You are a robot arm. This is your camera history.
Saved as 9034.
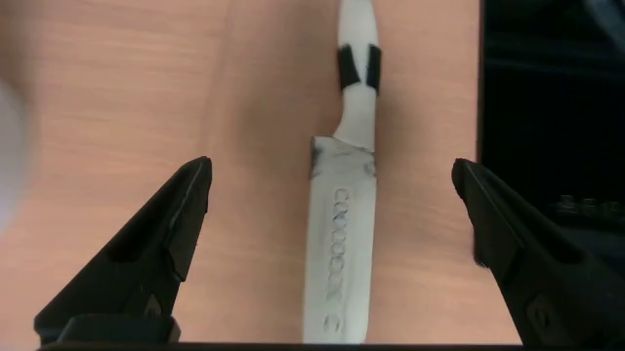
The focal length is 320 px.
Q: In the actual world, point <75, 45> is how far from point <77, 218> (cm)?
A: Around 15.0 centimetres.
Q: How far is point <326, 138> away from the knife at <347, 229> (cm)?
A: My estimate is 6.9 centimetres.
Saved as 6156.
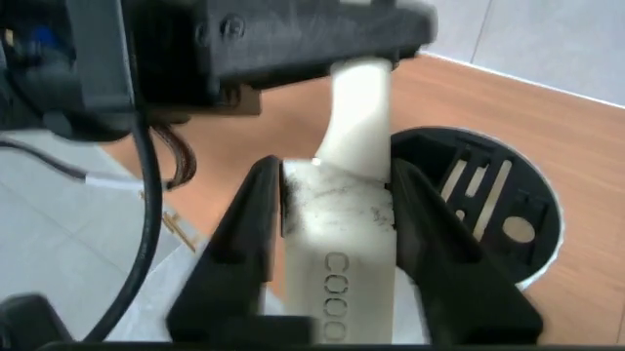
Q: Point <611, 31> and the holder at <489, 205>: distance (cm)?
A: I get 47.9 centimetres.
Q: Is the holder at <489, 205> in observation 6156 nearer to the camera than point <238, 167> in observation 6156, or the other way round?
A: Looks like the holder at <489, 205> in observation 6156.
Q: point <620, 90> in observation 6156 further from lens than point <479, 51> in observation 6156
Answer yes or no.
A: No
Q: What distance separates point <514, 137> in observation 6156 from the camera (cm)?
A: The depth is 55.4 centimetres.
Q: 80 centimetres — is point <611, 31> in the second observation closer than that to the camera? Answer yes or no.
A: Yes
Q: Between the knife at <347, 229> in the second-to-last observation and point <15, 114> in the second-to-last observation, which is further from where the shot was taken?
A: The more distant is point <15, 114> in the second-to-last observation.
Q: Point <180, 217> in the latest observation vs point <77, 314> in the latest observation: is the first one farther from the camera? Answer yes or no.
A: No
